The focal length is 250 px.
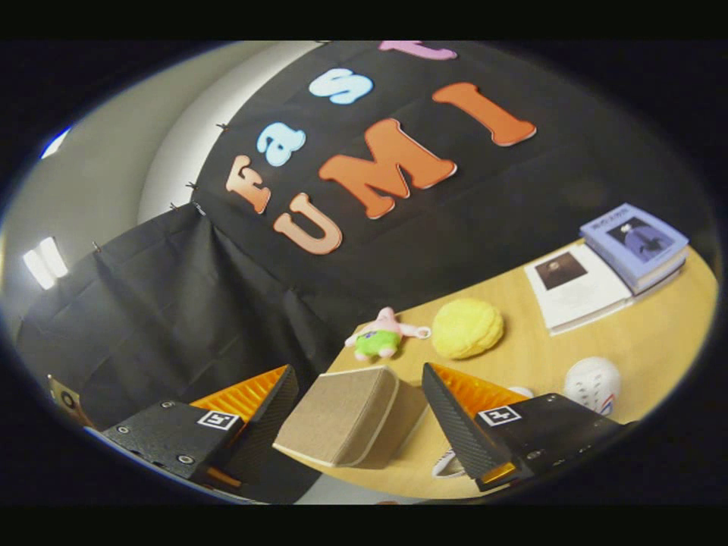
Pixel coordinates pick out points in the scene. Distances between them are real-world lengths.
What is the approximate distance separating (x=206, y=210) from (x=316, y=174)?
720 mm

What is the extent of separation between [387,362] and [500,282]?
405 millimetres

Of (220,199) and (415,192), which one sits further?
(220,199)

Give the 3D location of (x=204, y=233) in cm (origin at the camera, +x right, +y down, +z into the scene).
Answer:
(-77.2, -23.1, 101.8)

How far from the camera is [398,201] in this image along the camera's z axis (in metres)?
0.76

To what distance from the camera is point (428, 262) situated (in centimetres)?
84.6

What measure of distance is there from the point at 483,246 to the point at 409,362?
47.0 cm

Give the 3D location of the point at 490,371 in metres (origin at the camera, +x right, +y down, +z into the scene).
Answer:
(0.232, 0.202, 0.378)

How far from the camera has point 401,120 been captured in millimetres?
591

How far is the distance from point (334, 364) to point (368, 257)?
465mm

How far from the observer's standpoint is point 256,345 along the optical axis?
3.283 ft

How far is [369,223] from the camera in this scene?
2.782 ft

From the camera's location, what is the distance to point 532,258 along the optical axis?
0.67m

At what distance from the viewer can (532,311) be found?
435mm

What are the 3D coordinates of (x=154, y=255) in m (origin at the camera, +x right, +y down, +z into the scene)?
(-0.917, -0.099, 0.802)

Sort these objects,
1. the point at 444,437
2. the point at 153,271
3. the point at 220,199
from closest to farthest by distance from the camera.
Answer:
1. the point at 444,437
2. the point at 153,271
3. the point at 220,199

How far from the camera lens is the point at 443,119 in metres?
0.55

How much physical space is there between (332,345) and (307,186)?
872 mm

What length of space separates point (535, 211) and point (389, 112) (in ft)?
1.78

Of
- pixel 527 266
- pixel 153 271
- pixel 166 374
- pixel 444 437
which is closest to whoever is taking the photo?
pixel 444 437

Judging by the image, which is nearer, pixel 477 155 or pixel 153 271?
pixel 477 155

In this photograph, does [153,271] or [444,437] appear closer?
[444,437]

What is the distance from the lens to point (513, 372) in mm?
335
